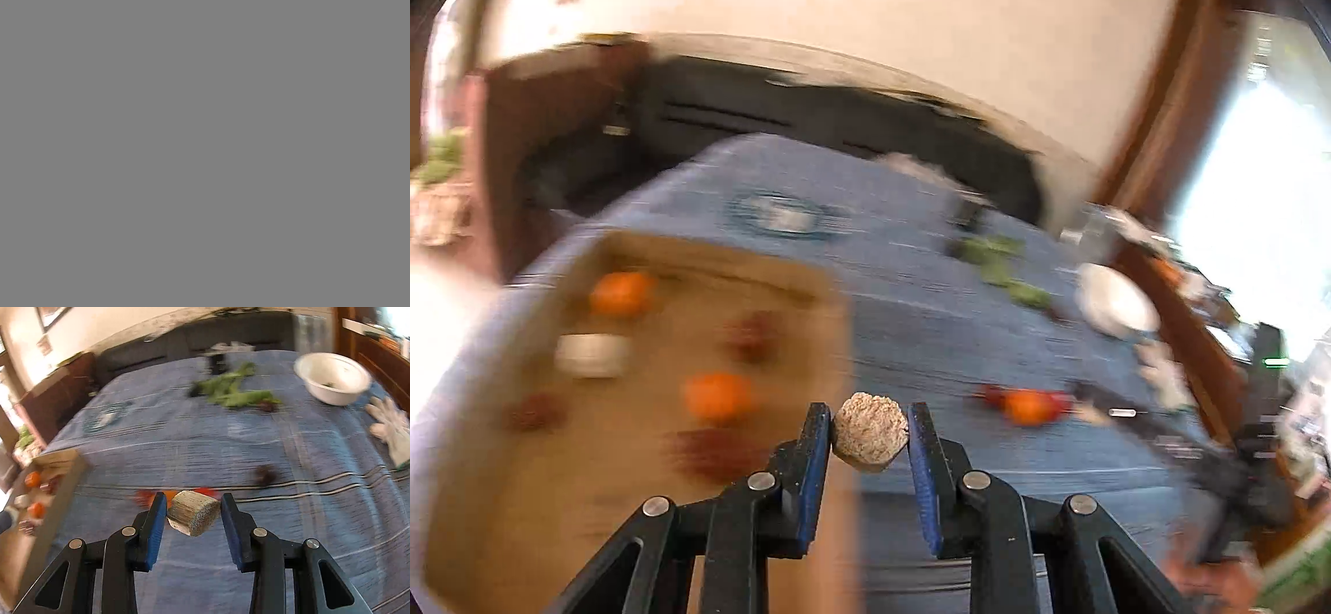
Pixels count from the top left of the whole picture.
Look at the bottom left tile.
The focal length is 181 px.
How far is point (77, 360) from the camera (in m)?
1.337
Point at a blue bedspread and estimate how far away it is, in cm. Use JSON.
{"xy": [312, 512], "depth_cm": 14.3}
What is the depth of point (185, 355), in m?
1.165
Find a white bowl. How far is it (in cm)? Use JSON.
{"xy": [333, 384], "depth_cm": 26.3}
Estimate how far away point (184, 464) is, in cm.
23.3
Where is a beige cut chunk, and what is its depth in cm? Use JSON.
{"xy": [193, 515], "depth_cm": 10.7}
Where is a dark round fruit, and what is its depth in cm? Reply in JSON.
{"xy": [264, 476], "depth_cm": 17.5}
